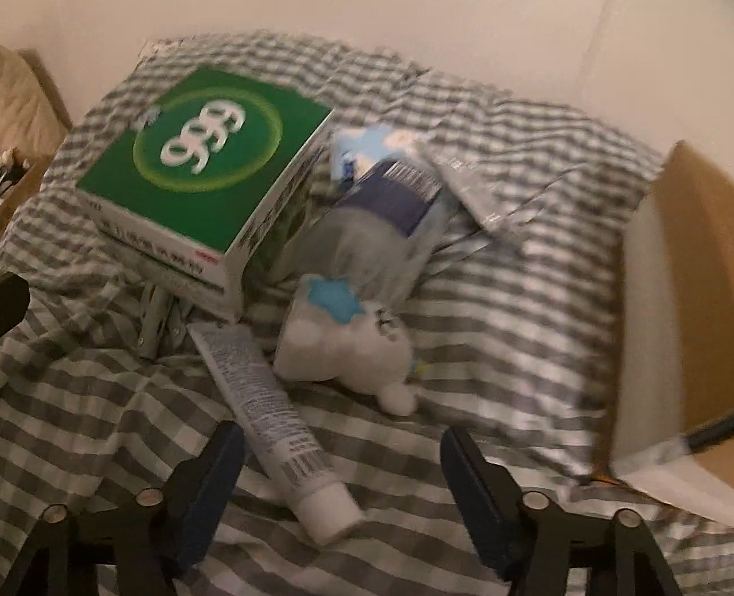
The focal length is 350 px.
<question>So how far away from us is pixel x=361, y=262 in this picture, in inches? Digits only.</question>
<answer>6.4</answer>
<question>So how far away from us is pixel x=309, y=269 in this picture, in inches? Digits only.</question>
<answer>7.0</answer>
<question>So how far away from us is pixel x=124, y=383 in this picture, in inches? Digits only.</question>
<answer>4.9</answer>
